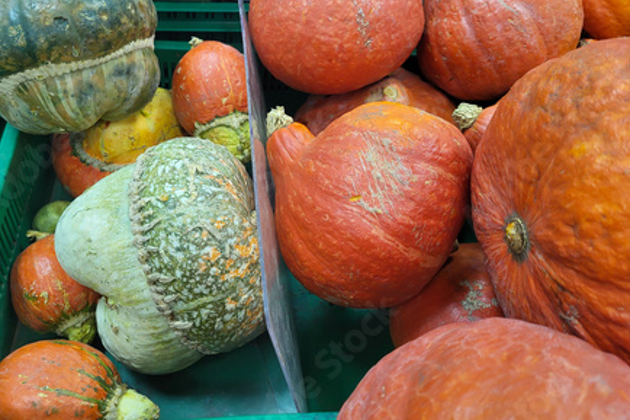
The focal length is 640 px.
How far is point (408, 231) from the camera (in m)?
0.513
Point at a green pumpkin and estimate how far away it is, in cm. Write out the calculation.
Pixel: (169, 256)
Endpoints: (163, 143), (174, 369)
Size in pixels = sqrt((174 - 163)**2 + (369 - 143)**2) = 226 px
Real size ~ 21.6 cm
Distance = focal length * real size / size in pixels = 640 * 21.6 / 226 = 61.2 cm
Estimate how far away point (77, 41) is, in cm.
64.1
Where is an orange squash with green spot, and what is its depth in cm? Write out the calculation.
Pixel: (369, 202)
Endpoints: (298, 279), (444, 121)
Size in pixels = sqrt((444 - 298)**2 + (279 - 121)**2) = 215 px
Real size ~ 17.8 cm
Distance = focal length * real size / size in pixels = 640 * 17.8 / 215 = 53.0 cm
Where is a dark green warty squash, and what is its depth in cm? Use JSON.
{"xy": [58, 48], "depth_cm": 63.6}
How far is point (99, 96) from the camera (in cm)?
69.4
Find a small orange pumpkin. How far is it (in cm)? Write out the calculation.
Pixel: (214, 96)
Endpoints: (196, 39), (243, 162)
Size in pixels = sqrt((243 - 196)**2 + (162 - 39)**2) = 132 px
Real size ~ 15.6 cm
Distance = focal length * real size / size in pixels = 640 * 15.6 / 132 = 75.6 cm
